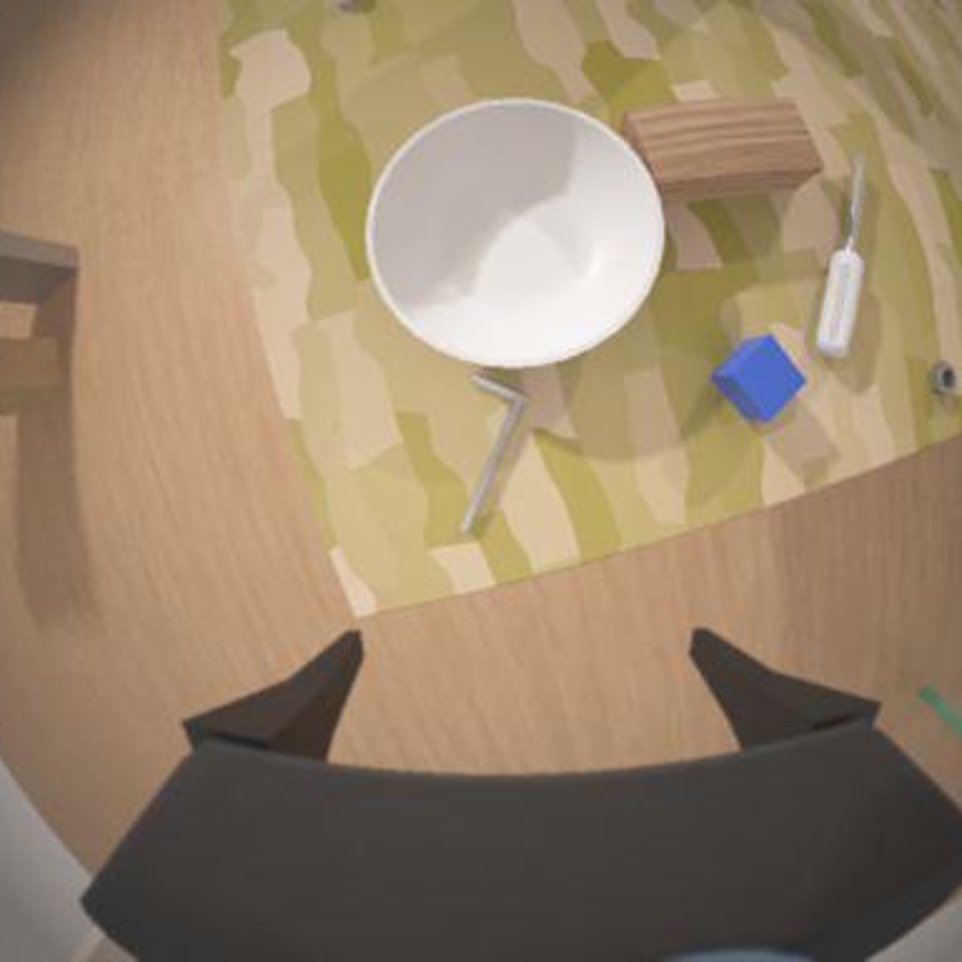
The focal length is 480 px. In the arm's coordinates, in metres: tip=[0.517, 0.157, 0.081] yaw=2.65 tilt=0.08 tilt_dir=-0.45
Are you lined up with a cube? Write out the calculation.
Cube: at (760, 379)
Where the gripper would land: (533, 522)
Offset right in the picture ≈ 0.103 m
Offset up in the picture ≈ 0.077 m
Picture right, in the arm's axes = (cos(yaw), sin(yaw)) = (cos(2.65), sin(2.65)) = (-0.882, 0.472)
Picture up, in the arm's axes = (-sin(yaw), cos(yaw)) = (-0.472, -0.882)
Move = offset right * picture right + offset up * picture up = 0.103 * (-0.882, 0.472) + 0.077 * (-0.472, -0.882) = (-0.127, -0.019) m
Target = tip + move = (0.517, 0.157) + (-0.127, -0.019) = (0.390, 0.138) m
Distance to move = sqrt((-0.127)^2 + (-0.019)^2) = 0.128 m
Lined up (within 0.02 m)? 0.128 >= 0.02, so no
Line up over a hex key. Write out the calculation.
Hex key: at (499, 444)
Where the gripper would land: (533, 522)
Offset right in the picture ≈ -0.017 m
Offset up in the picture ≈ 0.040 m
Picture right, in the arm's axes = (cos(yaw), sin(yaw)) = (cos(2.65), sin(2.65)) = (-0.882, 0.472)
Picture up, in the arm's axes = (-sin(yaw), cos(yaw)) = (-0.472, -0.882)
Move = offset right * picture right + offset up * picture up = -0.017 * (-0.882, 0.472) + 0.040 * (-0.472, -0.882) = (-0.004, -0.043) m
Target = tip + move = (0.517, 0.157) + (-0.004, -0.043) = (0.513, 0.114) m
Distance to move = sqrt((-0.004)^2 + (-0.043)^2) = 0.043 m
Lined up before the move (within 0.02 m)? 0.043 >= 0.02, so no
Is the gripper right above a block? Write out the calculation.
Block: at (722, 146)
Where the gripper would land: (533, 522)
Offset right in the picture ≈ 0.088 m
Offset up in the picture ≈ 0.189 m
Picture right, in the arm's axes = (cos(yaw), sin(yaw)) = (cos(2.65), sin(2.65)) = (-0.882, 0.472)
Picture up, in the arm's axes = (-sin(yaw), cos(yaw)) = (-0.472, -0.882)
Move = offset right * picture right + offset up * picture up = 0.088 * (-0.882, 0.472) + 0.189 * (-0.472, -0.882) = (-0.167, -0.125) m
Target = tip + move = (0.517, 0.157) + (-0.167, -0.125) = (0.350, 0.032) m
Distance to move = sqrt((-0.167)^2 + (-0.125)^2) = 0.209 m
Lined up (within 0.02 m)? 0.209 >= 0.02, so no
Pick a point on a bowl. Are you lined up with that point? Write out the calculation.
Bowl: at (514, 234)
Where the gripper would land: (533, 522)
Offset right in the picture ≈ -0.010 m
Offset up in the picture ≈ 0.144 m
Picture right, in the arm's axes = (cos(yaw), sin(yaw)) = (cos(2.65), sin(2.65)) = (-0.882, 0.472)
Picture up, in the arm's axes = (-sin(yaw), cos(yaw)) = (-0.472, -0.882)
Move = offset right * picture right + offset up * picture up = -0.010 * (-0.882, 0.472) + 0.144 * (-0.472, -0.882) = (-0.059, -0.132) m
Target = tip + move = (0.517, 0.157) + (-0.059, -0.132) = (0.458, 0.025) m
Distance to move = sqrt((-0.059)^2 + (-0.132)^2) = 0.145 m
Lined up (within 0.02 m)? 0.145 >= 0.02, so no
